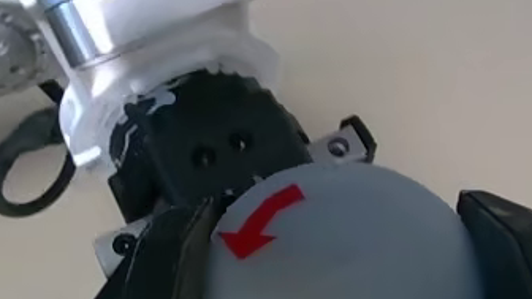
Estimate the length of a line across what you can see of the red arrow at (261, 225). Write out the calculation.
Actual span ≈ 1.9 cm
Edge pixels: (230, 249), (303, 193)
Span in the image = √((303 − 230)² + (249 − 193)²) = 92 px
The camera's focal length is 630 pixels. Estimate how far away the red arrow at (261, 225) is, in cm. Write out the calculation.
Distance = focal length × actual span / span in the image = 630 × 1.9 / 92 = 13.0 cm
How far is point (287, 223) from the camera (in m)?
0.123
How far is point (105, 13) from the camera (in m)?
0.116
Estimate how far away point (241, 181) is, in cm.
15.2
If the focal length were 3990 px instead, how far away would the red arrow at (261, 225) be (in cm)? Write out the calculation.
Distance = focal length × actual span / span in the image = 3990 × 1.9 / 92 = 82.4 cm
